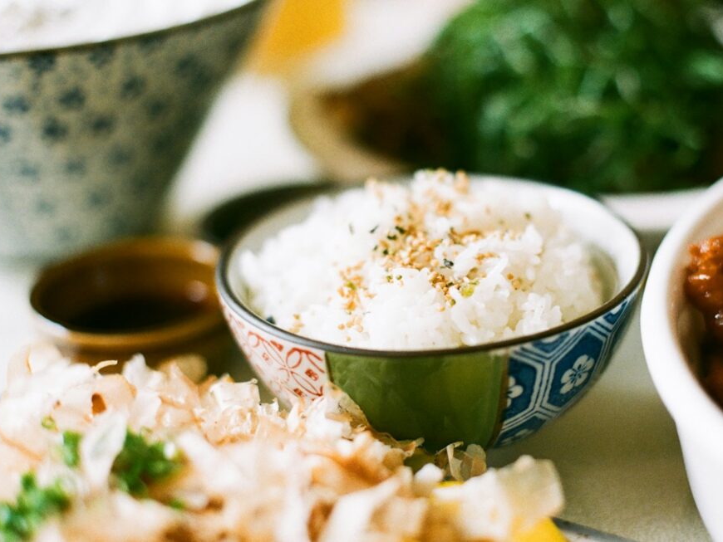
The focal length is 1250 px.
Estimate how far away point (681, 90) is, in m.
0.545
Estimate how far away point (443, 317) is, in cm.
32.8
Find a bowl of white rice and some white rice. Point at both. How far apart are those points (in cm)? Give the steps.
Bowl of white rice: at (436, 300), depth ≈ 33.3 cm
White rice: at (423, 266), depth ≈ 34.9 cm
Offset across the image ≈ 1.0 cm
Depth offset = 34.9 − 33.3 = 1.6 cm
Straight-line distance = √(offset across the image² + depth offset²) = √(1.0² + 1.6²) = 1.9 cm
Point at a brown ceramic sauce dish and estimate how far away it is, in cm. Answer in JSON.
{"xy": [134, 302], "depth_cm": 43.7}
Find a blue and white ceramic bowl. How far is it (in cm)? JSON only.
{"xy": [450, 375], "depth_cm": 31.7}
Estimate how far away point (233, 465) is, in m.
0.296
